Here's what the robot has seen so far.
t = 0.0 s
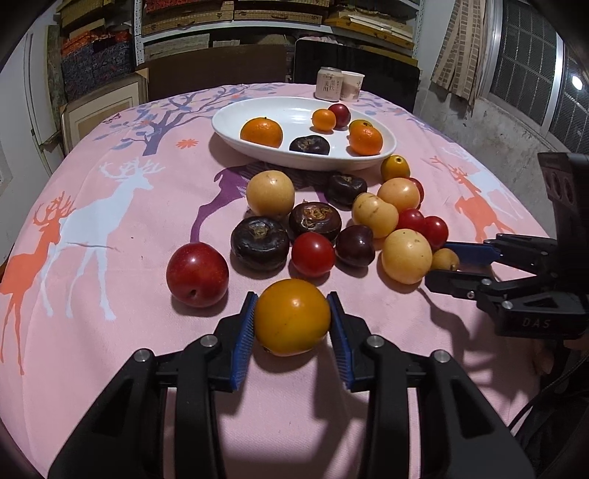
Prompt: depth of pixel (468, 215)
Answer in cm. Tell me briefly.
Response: It's 20.8 cm away.

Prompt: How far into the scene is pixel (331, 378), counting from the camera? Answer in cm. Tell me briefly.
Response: Its depth is about 11.1 cm.

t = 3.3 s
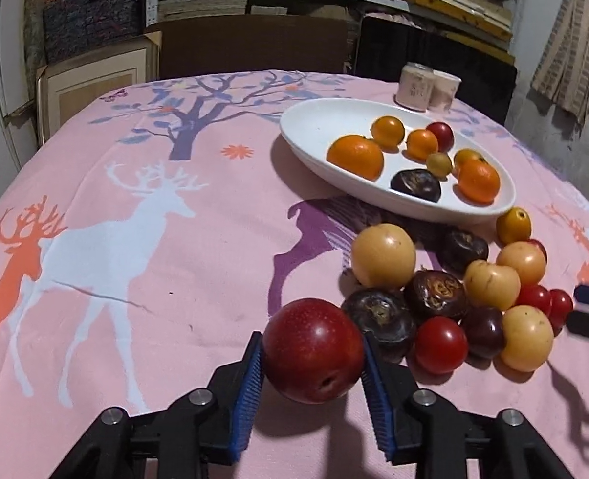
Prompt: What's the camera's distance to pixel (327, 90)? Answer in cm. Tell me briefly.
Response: That's 51.2 cm.

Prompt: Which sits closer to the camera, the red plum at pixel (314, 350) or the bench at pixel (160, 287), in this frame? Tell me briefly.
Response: The red plum, I think.

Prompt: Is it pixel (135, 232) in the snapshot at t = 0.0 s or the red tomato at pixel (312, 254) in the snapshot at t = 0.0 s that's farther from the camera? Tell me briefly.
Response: Pixel (135, 232) in the snapshot at t = 0.0 s.

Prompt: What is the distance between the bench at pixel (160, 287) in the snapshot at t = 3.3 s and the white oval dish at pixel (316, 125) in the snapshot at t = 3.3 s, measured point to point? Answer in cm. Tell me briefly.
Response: Close to 25.8 cm.

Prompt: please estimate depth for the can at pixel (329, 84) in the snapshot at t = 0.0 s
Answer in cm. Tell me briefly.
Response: 45.3 cm or so.

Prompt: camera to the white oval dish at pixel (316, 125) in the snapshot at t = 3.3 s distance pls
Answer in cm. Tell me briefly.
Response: Looks like 33.7 cm.

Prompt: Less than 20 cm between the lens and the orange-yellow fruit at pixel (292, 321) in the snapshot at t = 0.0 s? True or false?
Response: true

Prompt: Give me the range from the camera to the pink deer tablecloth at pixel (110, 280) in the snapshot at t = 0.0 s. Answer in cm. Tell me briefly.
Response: Roughly 13.3 cm.

